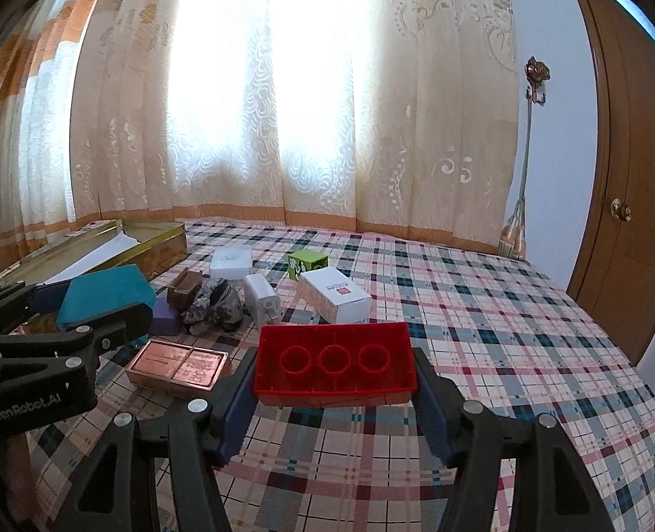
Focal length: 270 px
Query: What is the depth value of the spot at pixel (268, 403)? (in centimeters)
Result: The spot at pixel (268, 403) is at a depth of 9.8 centimeters.
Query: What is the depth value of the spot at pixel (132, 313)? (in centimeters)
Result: The spot at pixel (132, 313) is at a depth of 11.2 centimeters.
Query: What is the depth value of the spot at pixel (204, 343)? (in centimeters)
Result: The spot at pixel (204, 343) is at a depth of 21.3 centimeters.
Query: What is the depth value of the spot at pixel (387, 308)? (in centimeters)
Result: The spot at pixel (387, 308) is at a depth of 28.7 centimeters.
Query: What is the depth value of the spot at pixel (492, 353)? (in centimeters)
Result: The spot at pixel (492, 353) is at a depth of 21.6 centimeters.
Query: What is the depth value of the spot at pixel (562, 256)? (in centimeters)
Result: The spot at pixel (562, 256) is at a depth of 52.9 centimeters.
